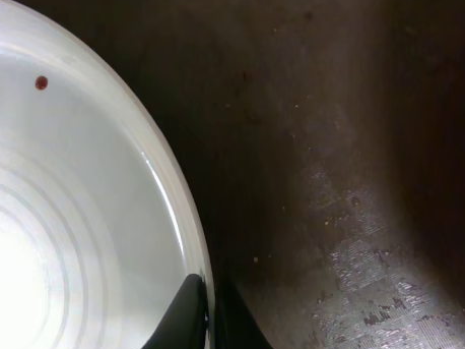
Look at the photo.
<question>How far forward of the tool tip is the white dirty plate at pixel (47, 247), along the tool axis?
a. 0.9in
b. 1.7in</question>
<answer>a</answer>
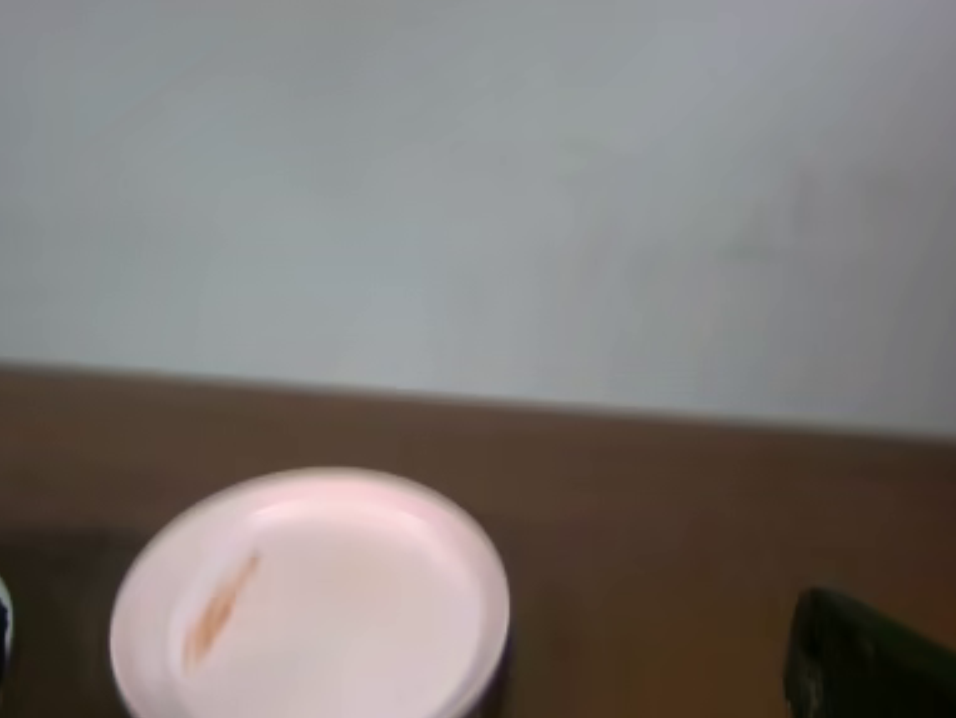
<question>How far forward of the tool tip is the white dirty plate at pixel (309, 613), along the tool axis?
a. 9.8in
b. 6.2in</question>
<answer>a</answer>
